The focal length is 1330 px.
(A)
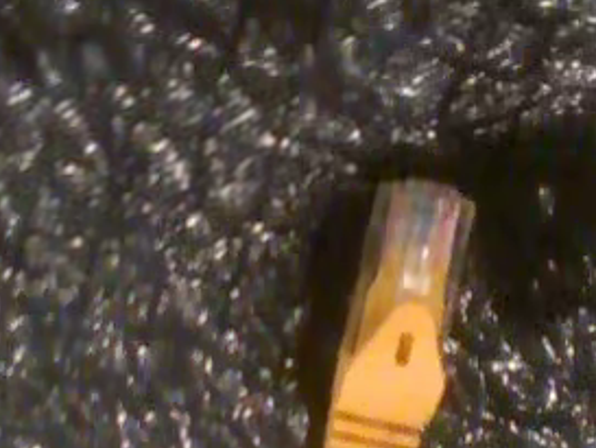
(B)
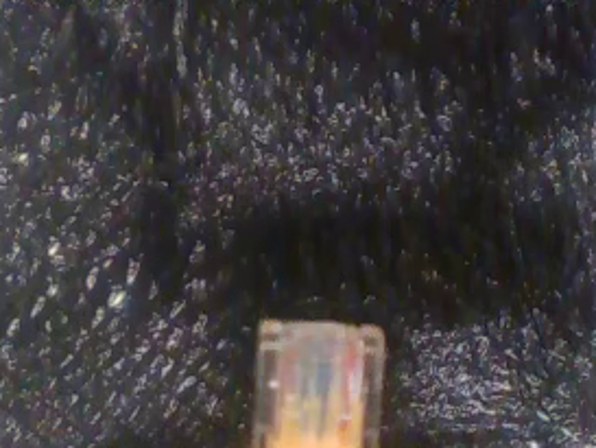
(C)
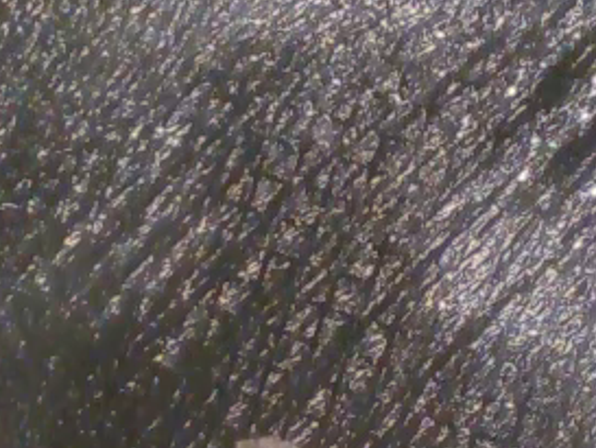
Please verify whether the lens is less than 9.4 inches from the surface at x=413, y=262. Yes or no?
No
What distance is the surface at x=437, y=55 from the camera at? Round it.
About 13 inches
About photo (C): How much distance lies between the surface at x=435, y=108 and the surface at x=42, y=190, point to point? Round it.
About 4 inches
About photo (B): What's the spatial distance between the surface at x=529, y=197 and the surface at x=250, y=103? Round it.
About 4 inches
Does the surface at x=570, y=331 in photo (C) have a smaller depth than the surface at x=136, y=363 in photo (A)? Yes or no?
No
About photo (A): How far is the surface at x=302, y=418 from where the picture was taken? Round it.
About 7 inches
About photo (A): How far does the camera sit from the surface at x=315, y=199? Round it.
About 6 inches
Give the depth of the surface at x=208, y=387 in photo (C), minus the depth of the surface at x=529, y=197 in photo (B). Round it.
-3 inches
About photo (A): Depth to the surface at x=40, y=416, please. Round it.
About 7 inches
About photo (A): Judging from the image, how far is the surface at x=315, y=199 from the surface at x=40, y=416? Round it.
About 2 inches
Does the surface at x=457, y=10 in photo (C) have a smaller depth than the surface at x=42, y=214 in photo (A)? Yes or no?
No
